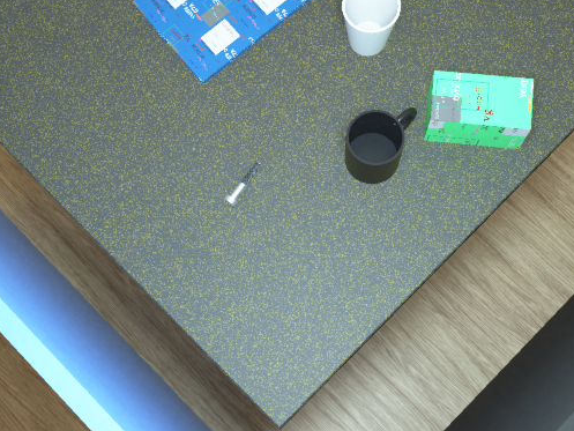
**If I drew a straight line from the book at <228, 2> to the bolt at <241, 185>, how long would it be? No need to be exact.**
approx. 0.3 metres

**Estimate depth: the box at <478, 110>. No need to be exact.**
approx. 1.2 metres

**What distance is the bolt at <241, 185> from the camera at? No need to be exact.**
approx. 1.3 metres

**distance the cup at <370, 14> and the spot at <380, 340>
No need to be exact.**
approx. 0.9 metres

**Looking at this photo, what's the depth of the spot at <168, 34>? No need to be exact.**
approx. 1.4 metres

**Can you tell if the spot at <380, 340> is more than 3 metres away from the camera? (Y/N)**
N

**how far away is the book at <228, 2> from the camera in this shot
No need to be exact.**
approx. 1.4 metres

